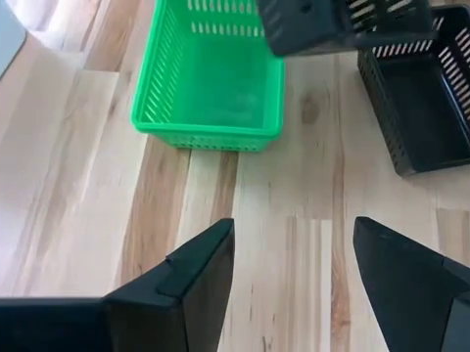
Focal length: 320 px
1. Is the robot's tool lined up with the green basket at (210, 98), allowing 1 in of error? True or false?
false
2. What left-right and up-down translation of the end effector aligns it with the black basket at (455, 121), leaving depth alone (inches)?
The move is 6.9 in right and 0.1 in up.
3. How far is the green basket at (210, 98) in front of your fingers, counting only the direction they point (inches)?
9.0 in along the approach axis.
4. Report the distance the black basket at (455, 121) lies ahead of the fingertips along the gripper's heading. (in inches)
The black basket at (455, 121): 8.7 in.
